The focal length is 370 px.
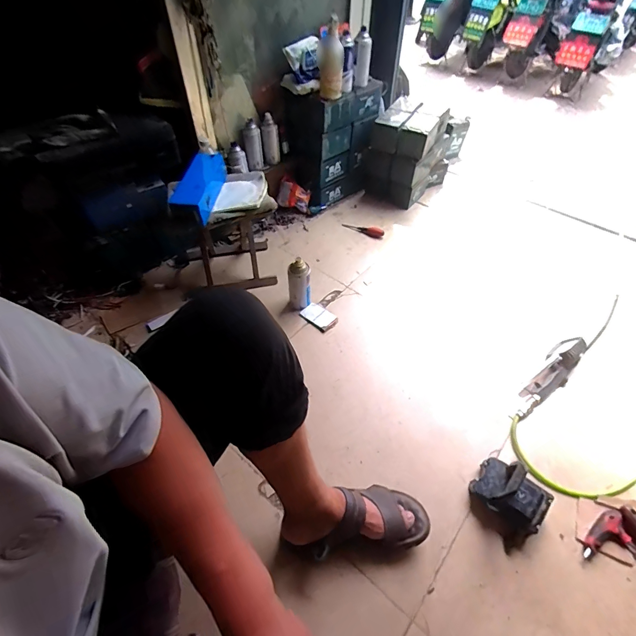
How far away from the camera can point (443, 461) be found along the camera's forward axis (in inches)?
33.51

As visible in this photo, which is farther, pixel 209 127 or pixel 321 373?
pixel 209 127

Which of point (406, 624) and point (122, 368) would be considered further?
point (406, 624)

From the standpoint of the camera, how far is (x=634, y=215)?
161.4cm

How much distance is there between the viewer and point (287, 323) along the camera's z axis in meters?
1.113

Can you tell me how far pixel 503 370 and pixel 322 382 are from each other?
507 millimetres

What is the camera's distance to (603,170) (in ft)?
6.376

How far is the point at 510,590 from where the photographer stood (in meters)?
0.697

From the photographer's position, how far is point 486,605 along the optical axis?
2.241 feet

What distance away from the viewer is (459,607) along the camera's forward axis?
2.245 ft

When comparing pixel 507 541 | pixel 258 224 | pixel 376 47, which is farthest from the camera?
pixel 376 47

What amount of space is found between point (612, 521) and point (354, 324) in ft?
2.383

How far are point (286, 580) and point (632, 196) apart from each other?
2175 millimetres

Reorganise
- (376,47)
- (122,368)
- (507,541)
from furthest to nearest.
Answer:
(376,47), (507,541), (122,368)

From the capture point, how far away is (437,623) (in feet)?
2.192

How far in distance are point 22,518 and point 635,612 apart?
99.2cm

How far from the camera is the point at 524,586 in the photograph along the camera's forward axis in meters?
0.701

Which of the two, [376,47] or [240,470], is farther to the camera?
[376,47]

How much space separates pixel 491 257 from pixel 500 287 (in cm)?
16.4

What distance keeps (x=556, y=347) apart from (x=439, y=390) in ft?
1.221

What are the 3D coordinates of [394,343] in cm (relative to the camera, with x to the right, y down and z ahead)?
(22.5, 7.4, 108.4)

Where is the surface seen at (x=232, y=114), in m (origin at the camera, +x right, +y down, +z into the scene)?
(-0.287, -0.687, 1.242)

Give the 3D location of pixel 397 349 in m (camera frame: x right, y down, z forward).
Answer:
(0.229, 0.091, 1.064)
